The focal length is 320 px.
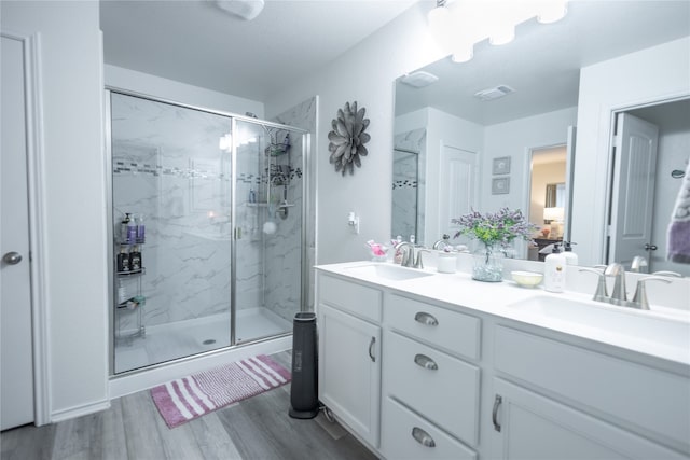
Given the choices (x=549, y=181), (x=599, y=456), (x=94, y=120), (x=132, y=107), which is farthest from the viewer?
(x=132, y=107)

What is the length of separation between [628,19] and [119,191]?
3.44 meters

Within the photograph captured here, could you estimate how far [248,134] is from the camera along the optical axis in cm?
312

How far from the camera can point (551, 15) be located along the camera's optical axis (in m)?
1.38

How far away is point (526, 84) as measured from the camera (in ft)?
4.84

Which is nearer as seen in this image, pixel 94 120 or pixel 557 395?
pixel 557 395

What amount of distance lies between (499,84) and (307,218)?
6.07 feet

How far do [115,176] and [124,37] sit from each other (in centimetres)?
111

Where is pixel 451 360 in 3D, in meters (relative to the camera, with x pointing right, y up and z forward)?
(0.37, -0.46, 1.14)

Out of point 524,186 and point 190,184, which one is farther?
point 190,184

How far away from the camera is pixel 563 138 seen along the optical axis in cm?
136

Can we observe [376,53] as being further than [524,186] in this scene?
Yes

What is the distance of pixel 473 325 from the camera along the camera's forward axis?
107 centimetres

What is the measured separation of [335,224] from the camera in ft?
8.78

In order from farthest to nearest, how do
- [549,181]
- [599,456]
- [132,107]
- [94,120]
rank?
[132,107]
[94,120]
[549,181]
[599,456]

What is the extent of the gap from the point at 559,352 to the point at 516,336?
113 millimetres

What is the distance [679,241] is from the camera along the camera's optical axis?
0.68 meters

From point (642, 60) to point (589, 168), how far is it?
0.39 m

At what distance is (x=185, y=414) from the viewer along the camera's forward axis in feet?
6.07

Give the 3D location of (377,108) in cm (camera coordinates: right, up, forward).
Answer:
(22, 83, 221)

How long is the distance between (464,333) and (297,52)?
7.87ft

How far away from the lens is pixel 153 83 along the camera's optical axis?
3.03m

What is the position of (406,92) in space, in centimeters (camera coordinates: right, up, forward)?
(39, 86, 201)
